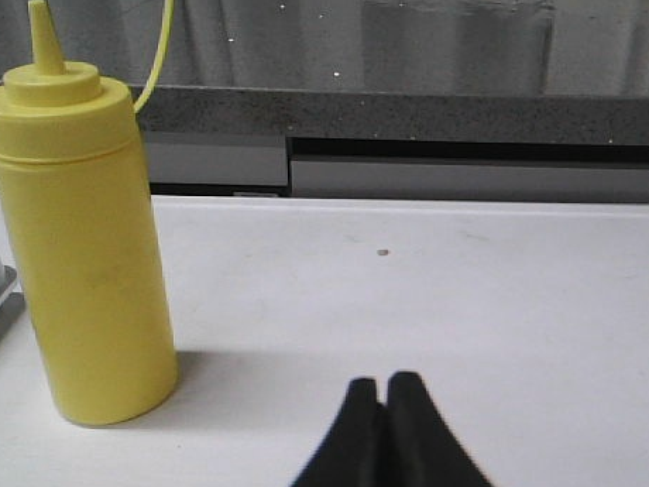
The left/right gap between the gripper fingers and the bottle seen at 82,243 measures five inches left.
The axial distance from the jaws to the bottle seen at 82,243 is seven inches.
